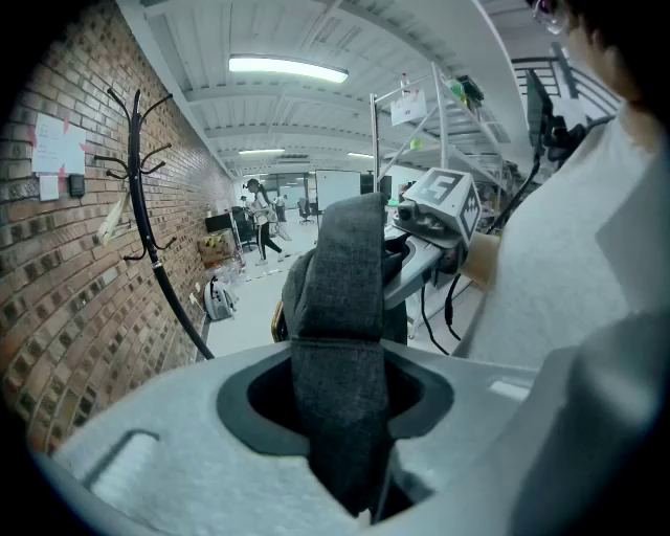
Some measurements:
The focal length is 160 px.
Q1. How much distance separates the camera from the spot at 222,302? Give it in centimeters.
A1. around 144.9 centimeters

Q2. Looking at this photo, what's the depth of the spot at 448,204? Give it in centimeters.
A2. around 14.0 centimeters

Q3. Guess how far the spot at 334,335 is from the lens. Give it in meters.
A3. around 0.090 meters

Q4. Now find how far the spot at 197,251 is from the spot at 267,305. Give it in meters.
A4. around 1.101 meters

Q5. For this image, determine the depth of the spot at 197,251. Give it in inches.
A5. around 61.5 inches

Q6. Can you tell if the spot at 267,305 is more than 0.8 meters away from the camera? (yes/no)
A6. yes

